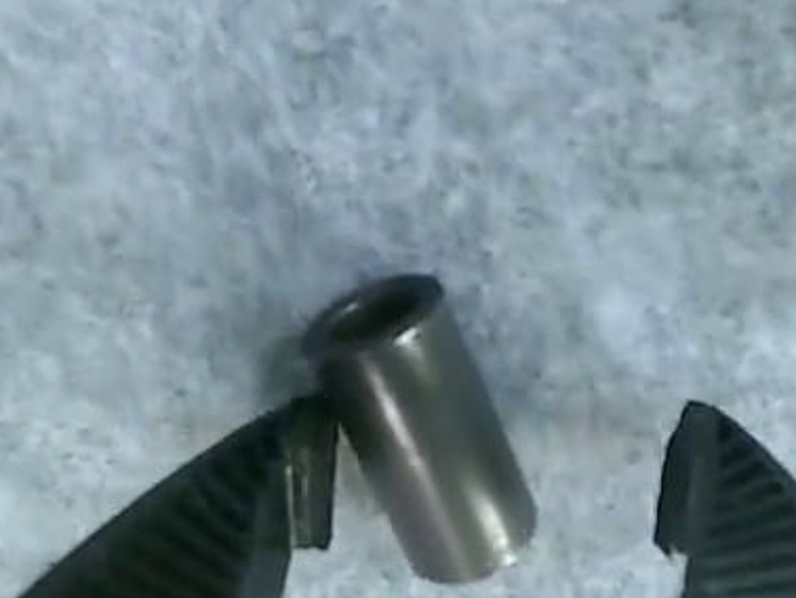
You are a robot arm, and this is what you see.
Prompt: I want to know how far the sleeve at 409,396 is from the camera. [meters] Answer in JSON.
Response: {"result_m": 0.113}

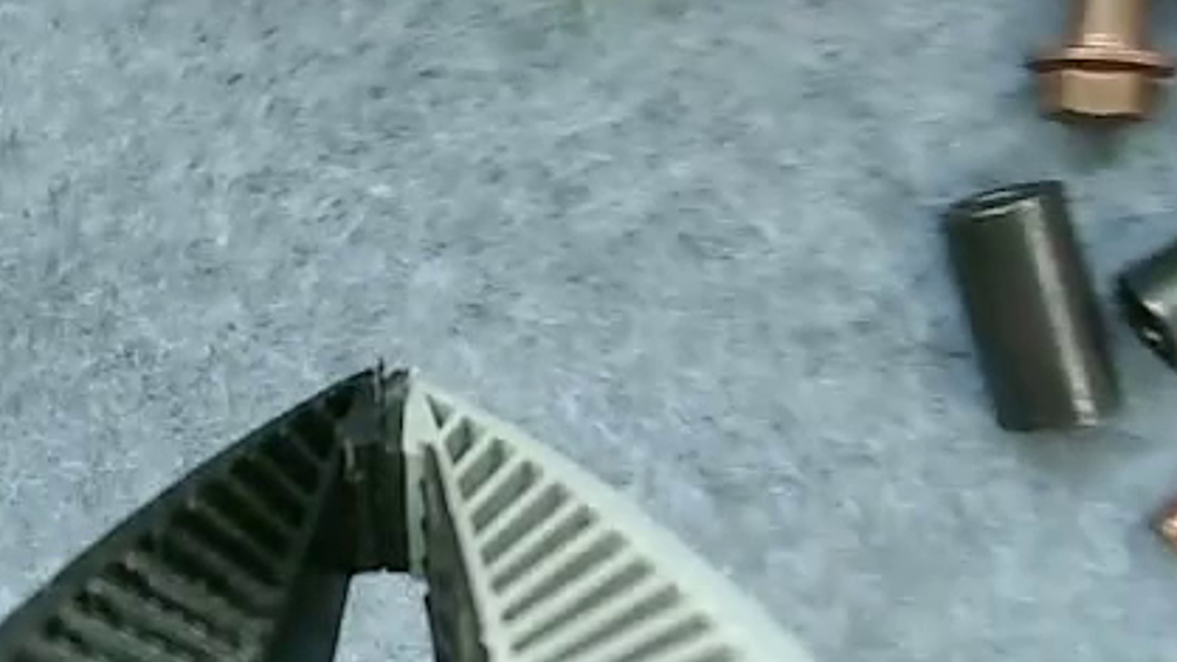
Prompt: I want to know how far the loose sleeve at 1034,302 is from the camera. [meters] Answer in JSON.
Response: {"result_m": 0.179}

